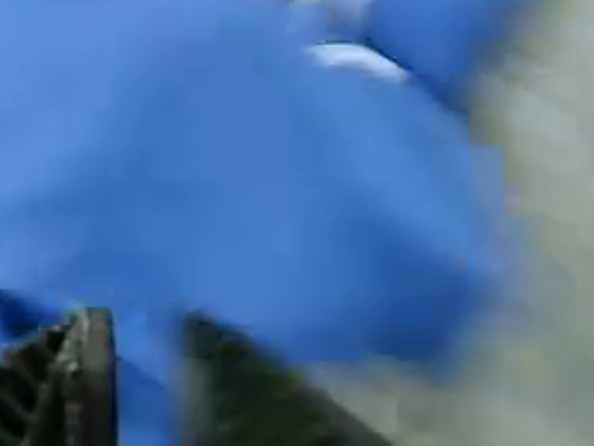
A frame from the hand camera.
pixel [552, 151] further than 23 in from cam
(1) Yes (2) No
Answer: (2) No
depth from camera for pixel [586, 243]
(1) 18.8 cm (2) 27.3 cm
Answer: (2) 27.3 cm
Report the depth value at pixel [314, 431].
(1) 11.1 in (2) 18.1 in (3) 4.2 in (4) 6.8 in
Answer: (3) 4.2 in
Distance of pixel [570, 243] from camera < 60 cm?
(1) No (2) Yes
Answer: (2) Yes
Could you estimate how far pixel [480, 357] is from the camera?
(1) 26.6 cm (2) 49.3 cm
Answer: (1) 26.6 cm
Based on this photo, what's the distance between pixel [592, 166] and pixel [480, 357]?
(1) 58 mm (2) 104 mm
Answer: (1) 58 mm
